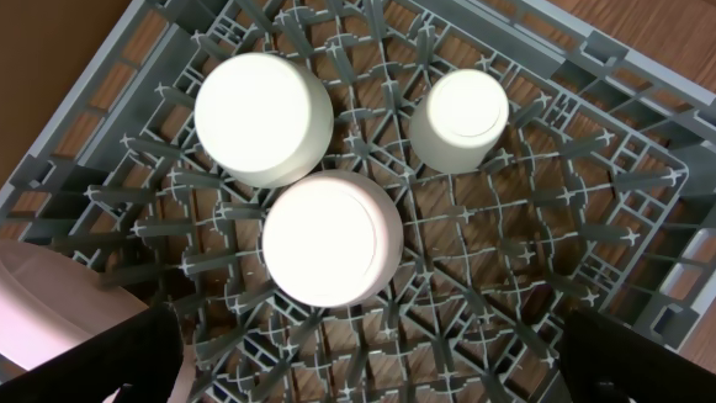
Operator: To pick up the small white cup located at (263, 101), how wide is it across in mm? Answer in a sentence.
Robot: I'd estimate 114 millimetres.
